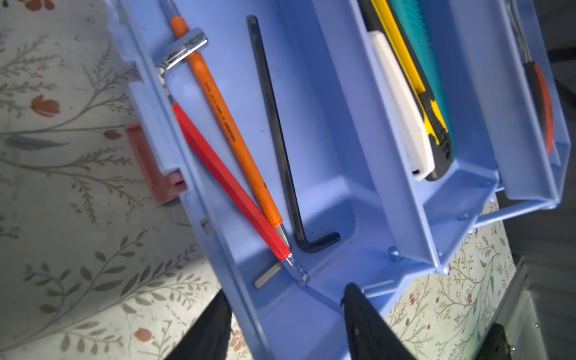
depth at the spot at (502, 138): 14.2cm.
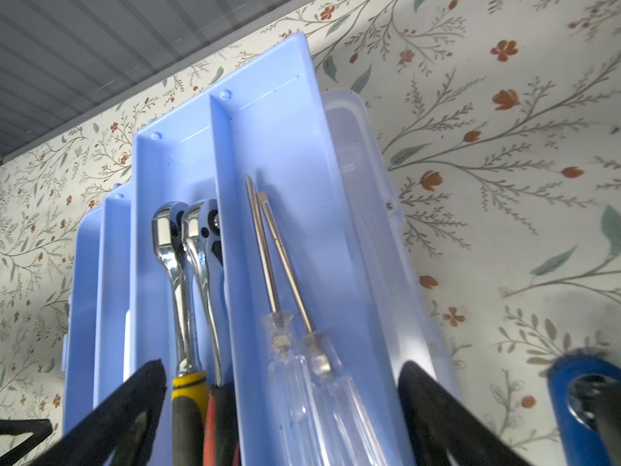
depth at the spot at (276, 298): 11.5cm.
